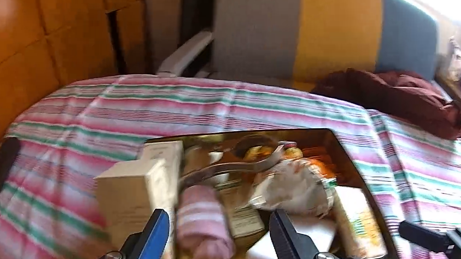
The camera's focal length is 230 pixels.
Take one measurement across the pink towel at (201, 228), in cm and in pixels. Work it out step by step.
Actual span ≈ 4.7 cm
Edge pixels: (176, 236), (225, 221)
Span in pixels = √((225 - 176)² + (236 - 221)²) = 51 px
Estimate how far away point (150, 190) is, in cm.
16.4
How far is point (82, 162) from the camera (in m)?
0.300
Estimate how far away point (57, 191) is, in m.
0.258
